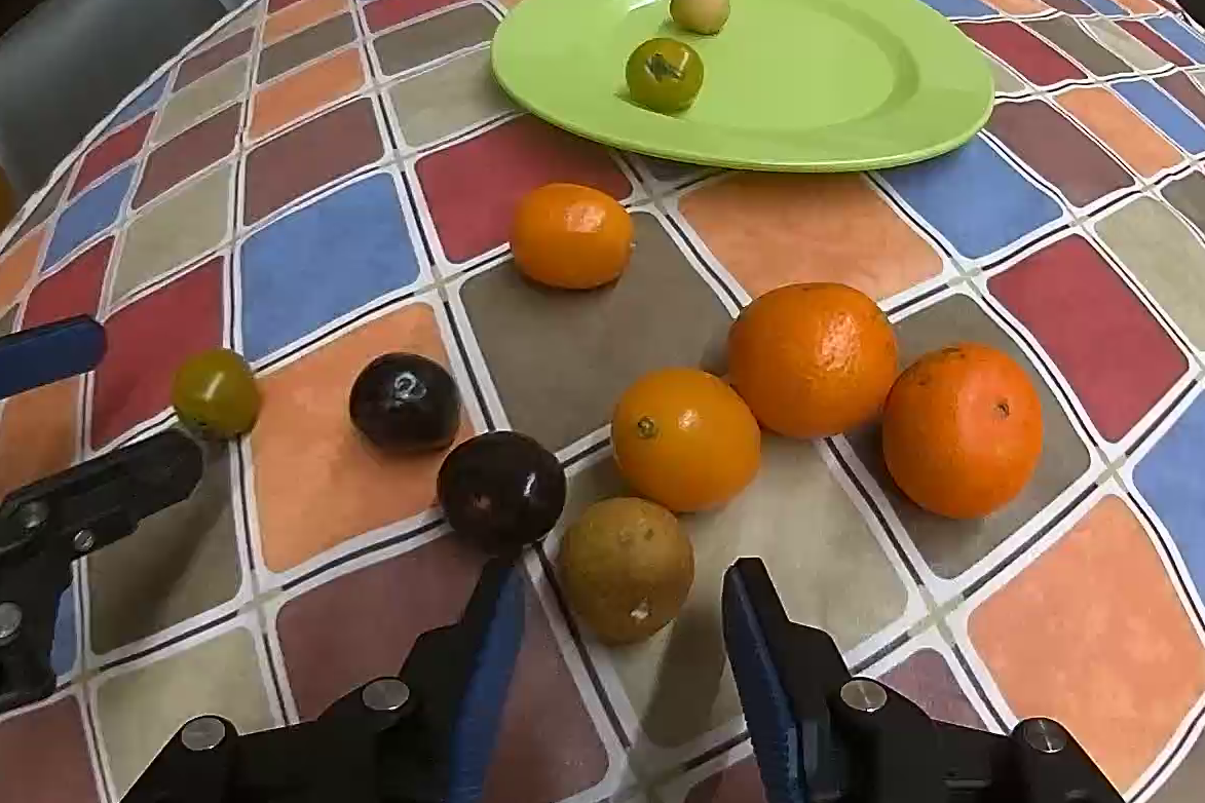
Edge to edge, how wide is the brown fruit at (x=627, y=569)?
A: 11.5 cm
B: 2.8 cm
C: 5.7 cm
D: 23.3 cm
B
Please compute the straight-line distance between the small tan fruit at (x=699, y=6) and the brown fruit at (x=627, y=569).
A: 25.0 cm
B: 12.7 cm
A
ok so the green fruit at (x=666, y=73) and the small tan fruit at (x=699, y=6), which one is further away from the camera in this shot
A: the small tan fruit
B: the green fruit
A
Distance from the green fruit at (x=666, y=73) to the green plate at (x=871, y=107)?
A: 8.7 cm
B: 4.1 cm
C: 2.8 cm
D: 6.0 cm
A
